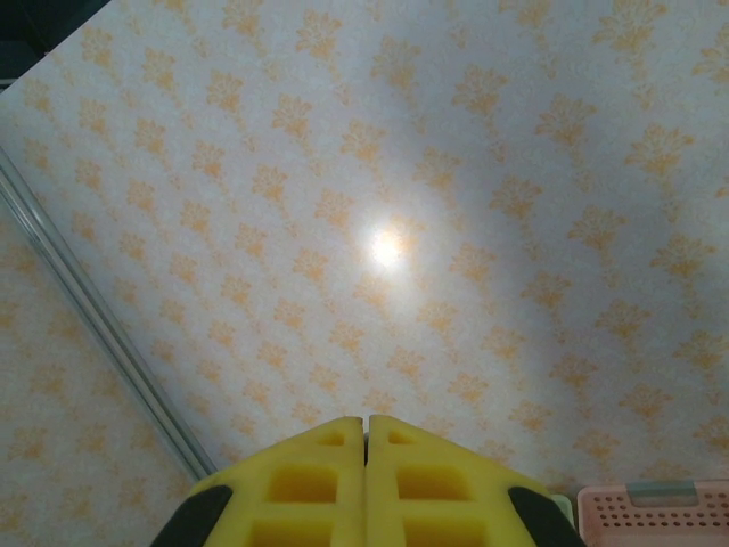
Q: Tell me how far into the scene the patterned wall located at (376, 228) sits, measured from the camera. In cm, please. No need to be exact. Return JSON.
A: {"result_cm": 57}
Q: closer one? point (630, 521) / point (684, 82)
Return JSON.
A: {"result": "point (684, 82)"}
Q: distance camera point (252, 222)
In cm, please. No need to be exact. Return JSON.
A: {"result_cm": 63}
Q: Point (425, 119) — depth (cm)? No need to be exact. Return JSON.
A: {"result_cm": 50}
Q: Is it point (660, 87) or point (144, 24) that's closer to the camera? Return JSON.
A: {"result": "point (660, 87)"}
